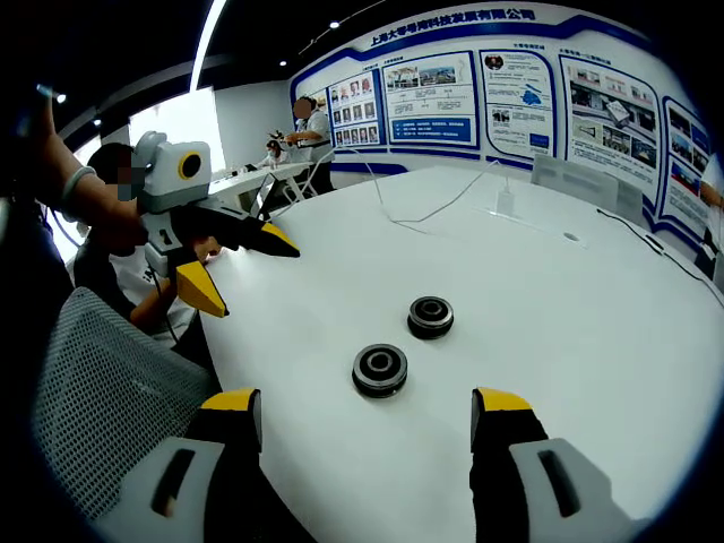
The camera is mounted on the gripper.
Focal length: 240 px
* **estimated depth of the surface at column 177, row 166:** 143 millimeters
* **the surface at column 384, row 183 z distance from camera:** 773 millimeters
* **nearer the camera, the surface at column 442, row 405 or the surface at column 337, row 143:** the surface at column 442, row 405
